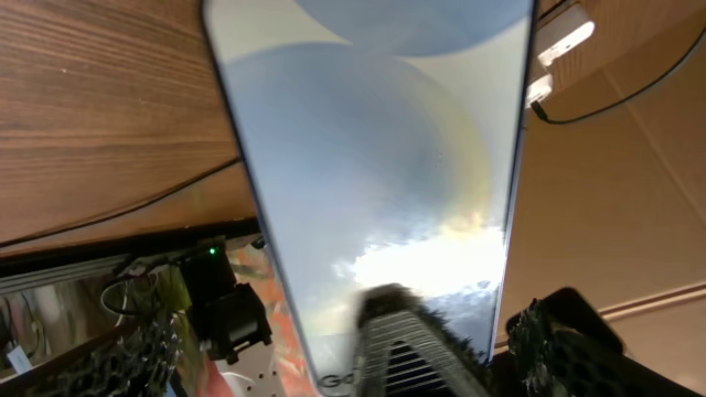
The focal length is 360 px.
Q1. For alignment with the phone at pixel <373, 84>, how should the TCP move across and up or down in its own frame?
A1. 0.5 centimeters to the right, 5.9 centimeters up.

Q2. How far is the phone at pixel <373, 84> from where the picture was taken?
A2. 8.5 centimeters.

